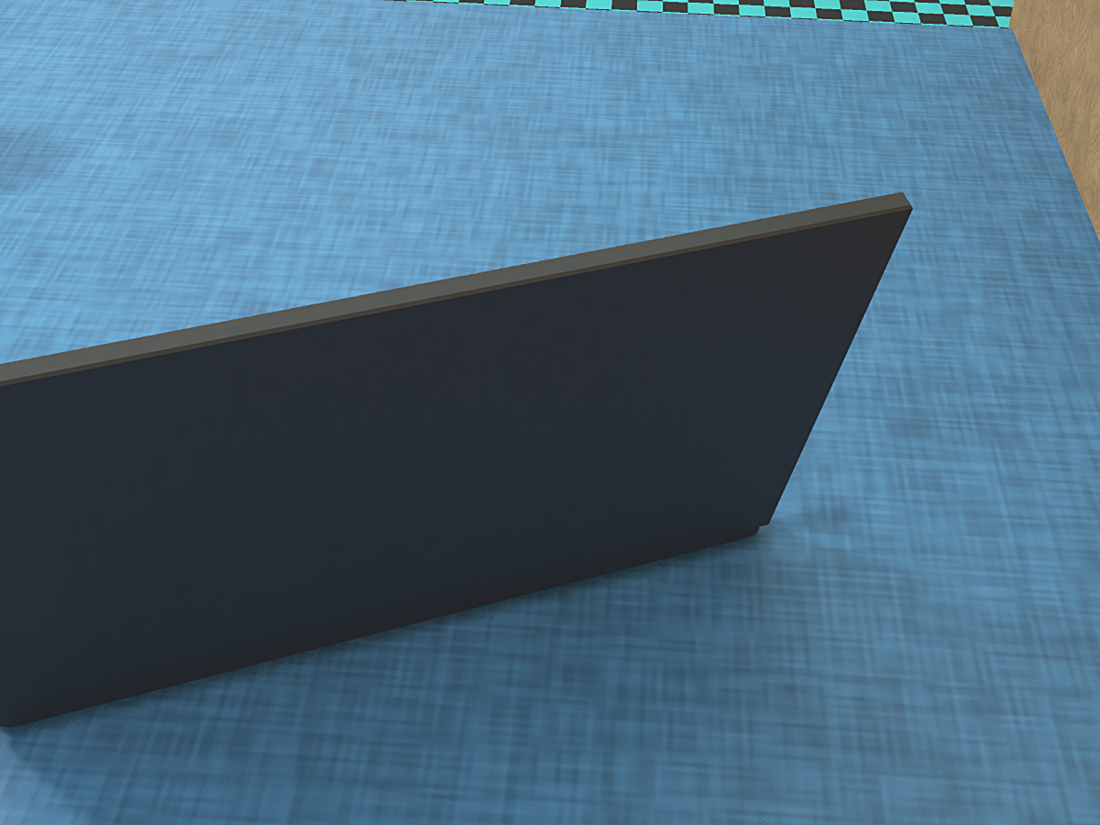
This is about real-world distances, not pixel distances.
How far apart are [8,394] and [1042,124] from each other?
30.47 inches

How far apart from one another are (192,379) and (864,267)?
23.6 centimetres

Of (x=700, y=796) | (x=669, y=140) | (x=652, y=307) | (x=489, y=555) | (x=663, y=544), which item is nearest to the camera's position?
(x=652, y=307)

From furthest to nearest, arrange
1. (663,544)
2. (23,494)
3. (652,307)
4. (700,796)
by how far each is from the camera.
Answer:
(663,544), (700,796), (652,307), (23,494)

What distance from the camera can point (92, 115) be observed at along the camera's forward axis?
982mm

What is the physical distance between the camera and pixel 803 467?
71.6cm

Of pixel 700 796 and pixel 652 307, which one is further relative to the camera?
pixel 700 796

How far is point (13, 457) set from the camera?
0.447m

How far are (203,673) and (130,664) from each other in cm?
3.5

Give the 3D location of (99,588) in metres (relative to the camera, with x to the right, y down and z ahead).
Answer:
(-0.159, 0.062, 0.524)

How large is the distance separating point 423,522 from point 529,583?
0.090 m

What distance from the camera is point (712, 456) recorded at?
601 millimetres

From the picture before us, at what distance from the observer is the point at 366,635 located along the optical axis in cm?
62.3

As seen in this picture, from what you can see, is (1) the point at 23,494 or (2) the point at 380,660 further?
(2) the point at 380,660

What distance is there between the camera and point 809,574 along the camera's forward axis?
0.659 m

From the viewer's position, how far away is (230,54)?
105.6cm

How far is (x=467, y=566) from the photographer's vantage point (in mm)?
606

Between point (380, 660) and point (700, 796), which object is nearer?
point (700, 796)

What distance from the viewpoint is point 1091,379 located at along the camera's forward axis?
77.4 cm

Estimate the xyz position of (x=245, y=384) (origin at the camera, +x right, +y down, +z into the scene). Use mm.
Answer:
(-94, -9, 457)

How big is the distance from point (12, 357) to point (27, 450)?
1.153 feet

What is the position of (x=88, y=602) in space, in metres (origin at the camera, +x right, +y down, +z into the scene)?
(-0.165, 0.068, 0.529)

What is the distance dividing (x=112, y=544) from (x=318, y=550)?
0.263 feet
